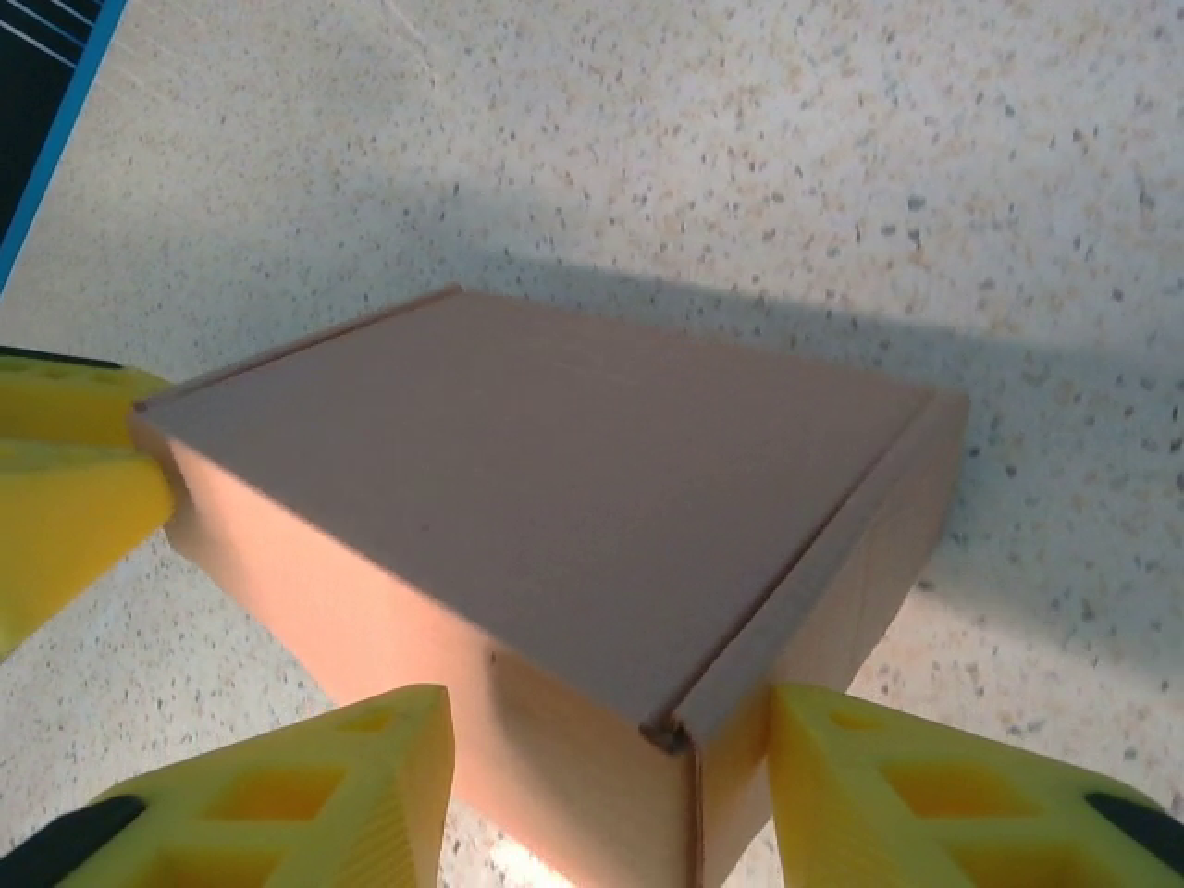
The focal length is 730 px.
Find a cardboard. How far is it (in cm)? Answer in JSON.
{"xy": [594, 526], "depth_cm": 10.7}
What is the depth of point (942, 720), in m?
0.154
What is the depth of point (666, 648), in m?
0.087
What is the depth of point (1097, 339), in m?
0.156
